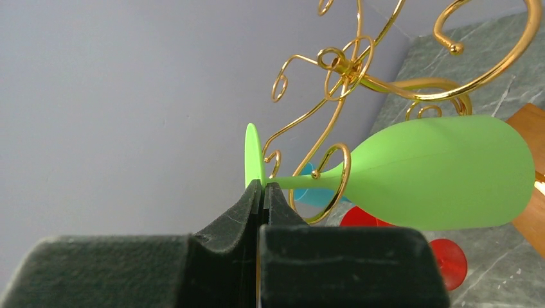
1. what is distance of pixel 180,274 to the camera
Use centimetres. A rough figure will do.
Pixel 180,274 sits about 3 cm away.
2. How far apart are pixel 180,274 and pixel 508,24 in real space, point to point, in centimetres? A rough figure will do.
About 64 cm, straight-line.
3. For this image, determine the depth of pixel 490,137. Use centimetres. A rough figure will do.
Somewhere near 16 cm.
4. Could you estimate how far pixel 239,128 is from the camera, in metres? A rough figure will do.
About 0.64 m.
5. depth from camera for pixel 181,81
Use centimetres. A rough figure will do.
About 58 cm from the camera.
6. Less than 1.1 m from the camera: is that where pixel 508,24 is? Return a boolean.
True
